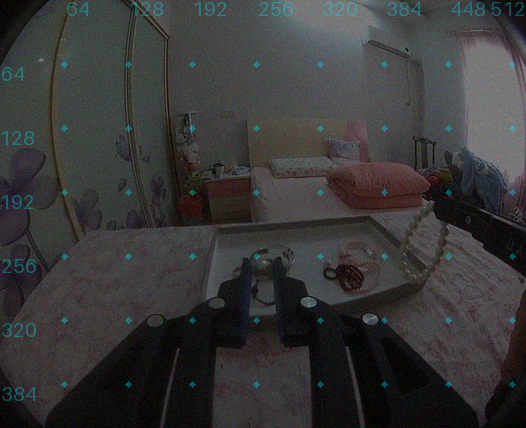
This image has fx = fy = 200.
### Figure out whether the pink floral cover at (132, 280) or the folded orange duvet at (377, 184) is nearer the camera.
the pink floral cover

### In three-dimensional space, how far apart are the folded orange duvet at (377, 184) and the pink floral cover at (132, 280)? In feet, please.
4.4 ft

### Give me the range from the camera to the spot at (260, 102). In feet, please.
6.6 ft

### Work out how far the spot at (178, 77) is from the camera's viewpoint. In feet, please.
5.8 ft

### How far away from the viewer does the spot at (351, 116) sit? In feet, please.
7.1 ft

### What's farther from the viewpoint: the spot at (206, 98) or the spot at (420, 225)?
the spot at (206, 98)

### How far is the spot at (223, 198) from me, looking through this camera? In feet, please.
6.8 ft

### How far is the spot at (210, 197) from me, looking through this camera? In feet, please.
6.7 ft

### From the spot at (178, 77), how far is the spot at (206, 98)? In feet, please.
1.5 ft

